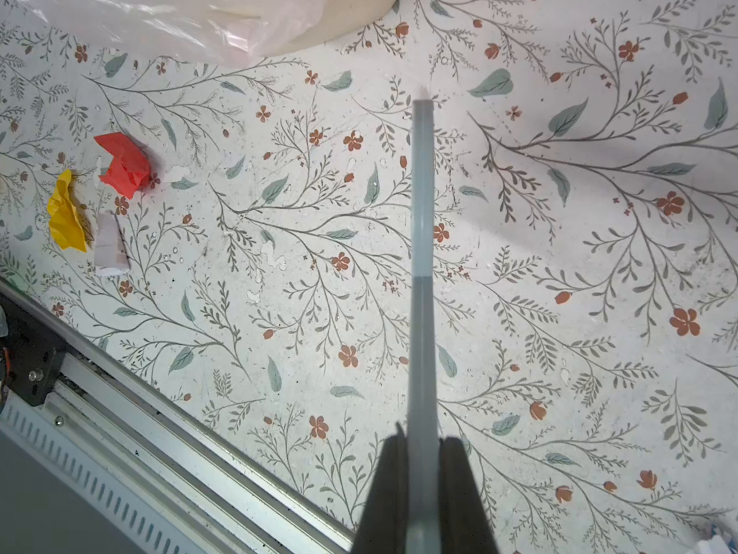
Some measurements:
Q1. Does the camera see the point at (464, 130) from a shorter distance than the point at (48, 539)? (yes/no)
A1. yes

Q2. What is the true 3D distance from the point at (729, 44) to the point at (695, 150) (cm)? Answer in a sentence.
A2. In the real scene, the point at (729, 44) and the point at (695, 150) are separated by 6.9 cm, point to point.

Q3. How far apart are the point at (634, 522) and the point at (512, 412) in real space, point to point (cm)? Answer in a sentence.
A3. distance from the point at (634, 522) to the point at (512, 412) is roughly 10.3 cm

Q4. So how far away from us is the point at (512, 412) in this picture (cm)? Answer in a sentence.
A4. In this image, the depth of the point at (512, 412) is roughly 27.6 cm.

Q5. Tell me the distance between the camera and the point at (729, 44). Give it in cm. Answer in a sentence.
A5. Seen from the camera, the point at (729, 44) lies at a depth of 20.9 cm.

Q6. What's the distance from my viewpoint to the point at (695, 150) (cm)? Answer in a sentence.
A6. The z-distance from the camera to the point at (695, 150) is 22.0 cm.

Q7. At what distance from the camera does the point at (634, 522) appear (cm)? Answer in a sentence.
A7. Along the camera's viewing axis, the point at (634, 522) is 24.8 cm out.

Q8. What distance is the point at (485, 272) from the camera at (cm)? Answer in a sentence.
A8. The point at (485, 272) appears at a camera distance of 27.9 cm.

